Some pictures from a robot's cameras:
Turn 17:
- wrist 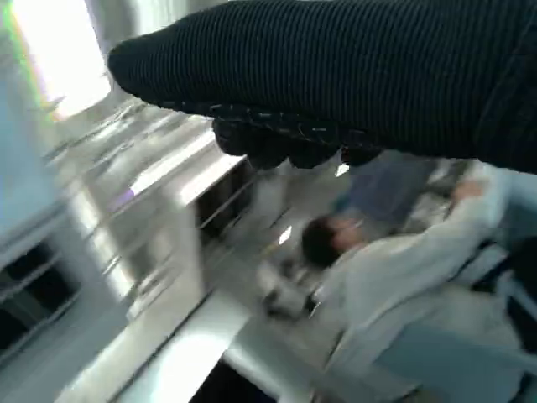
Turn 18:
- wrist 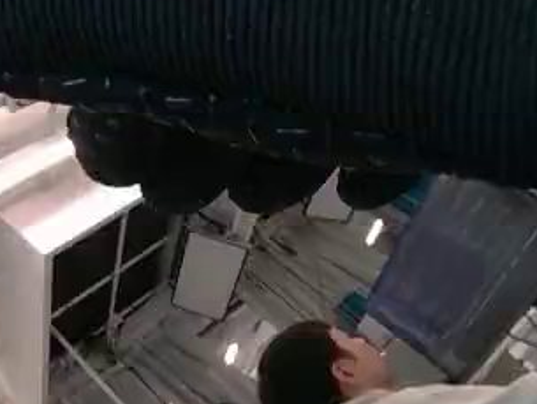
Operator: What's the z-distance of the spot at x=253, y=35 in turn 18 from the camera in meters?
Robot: The distance from the camera to the spot at x=253, y=35 in turn 18 is 0.064 metres.
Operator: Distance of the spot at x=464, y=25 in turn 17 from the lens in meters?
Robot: The spot at x=464, y=25 in turn 17 is at a depth of 0.052 metres.
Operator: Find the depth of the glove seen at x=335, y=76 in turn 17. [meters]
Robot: In camera coordinates, the glove seen at x=335, y=76 in turn 17 has a depth of 0.061 metres.
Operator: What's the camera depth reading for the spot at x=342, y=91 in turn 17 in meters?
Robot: From where the picture was taken, the spot at x=342, y=91 in turn 17 is about 0.062 metres away.
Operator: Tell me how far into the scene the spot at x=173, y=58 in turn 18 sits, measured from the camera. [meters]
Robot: From the lens, the spot at x=173, y=58 in turn 18 is about 0.068 metres away.
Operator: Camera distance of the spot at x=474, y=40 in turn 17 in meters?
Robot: The distance from the camera to the spot at x=474, y=40 in turn 17 comes out to 0.051 metres.
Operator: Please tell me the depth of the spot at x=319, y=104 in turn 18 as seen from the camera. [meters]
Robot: The distance between the lens and the spot at x=319, y=104 in turn 18 is 0.065 metres.
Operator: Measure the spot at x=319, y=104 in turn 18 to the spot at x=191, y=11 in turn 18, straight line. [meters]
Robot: The direct distance between the spot at x=319, y=104 in turn 18 and the spot at x=191, y=11 in turn 18 works out to 0.014 metres.
